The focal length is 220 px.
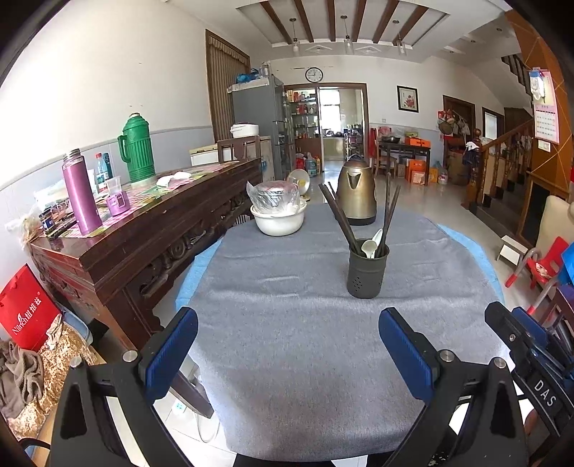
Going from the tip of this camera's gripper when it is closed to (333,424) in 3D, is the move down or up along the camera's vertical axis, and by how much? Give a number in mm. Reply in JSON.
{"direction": "down", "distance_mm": 197}

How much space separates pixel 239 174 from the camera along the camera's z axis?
0.870m

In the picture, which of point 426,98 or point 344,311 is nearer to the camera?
point 344,311

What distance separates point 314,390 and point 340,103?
4.956 metres

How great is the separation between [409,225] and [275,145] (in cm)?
251.5

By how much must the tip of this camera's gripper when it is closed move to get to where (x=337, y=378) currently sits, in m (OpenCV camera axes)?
(0.076, 0.159, 0.145)

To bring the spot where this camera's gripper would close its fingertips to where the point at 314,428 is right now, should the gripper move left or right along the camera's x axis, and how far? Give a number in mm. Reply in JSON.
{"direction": "right", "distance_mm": 36}

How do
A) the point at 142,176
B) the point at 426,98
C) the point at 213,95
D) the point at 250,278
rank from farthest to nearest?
the point at 426,98 > the point at 213,95 > the point at 142,176 > the point at 250,278

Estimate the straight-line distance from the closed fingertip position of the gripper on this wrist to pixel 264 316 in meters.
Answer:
0.292

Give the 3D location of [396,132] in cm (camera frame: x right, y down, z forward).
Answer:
(226.9, -232.5, 366.4)

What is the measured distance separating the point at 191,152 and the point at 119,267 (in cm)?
177.0

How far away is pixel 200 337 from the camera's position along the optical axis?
1.183 ft

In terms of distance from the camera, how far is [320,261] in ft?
1.805

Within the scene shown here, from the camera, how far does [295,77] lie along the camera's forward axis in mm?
3561

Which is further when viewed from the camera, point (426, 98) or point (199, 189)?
point (426, 98)

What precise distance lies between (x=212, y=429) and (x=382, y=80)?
209.06 inches

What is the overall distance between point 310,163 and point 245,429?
429.8 centimetres

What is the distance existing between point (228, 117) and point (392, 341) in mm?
3167

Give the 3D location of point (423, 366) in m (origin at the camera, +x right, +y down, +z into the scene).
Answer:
(0.052, 0.045, 0.062)

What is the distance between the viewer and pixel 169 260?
1.706 feet

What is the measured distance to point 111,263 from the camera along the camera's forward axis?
330 mm

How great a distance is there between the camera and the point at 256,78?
7.779ft

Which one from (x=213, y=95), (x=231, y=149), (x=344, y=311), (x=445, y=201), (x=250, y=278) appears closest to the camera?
(x=344, y=311)

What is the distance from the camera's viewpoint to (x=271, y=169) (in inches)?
104.59

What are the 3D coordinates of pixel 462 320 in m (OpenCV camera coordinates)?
(0.348, 0.147, 0.313)

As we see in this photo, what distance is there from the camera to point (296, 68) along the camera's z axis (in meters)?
3.434

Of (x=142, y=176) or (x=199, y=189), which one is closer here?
(x=199, y=189)
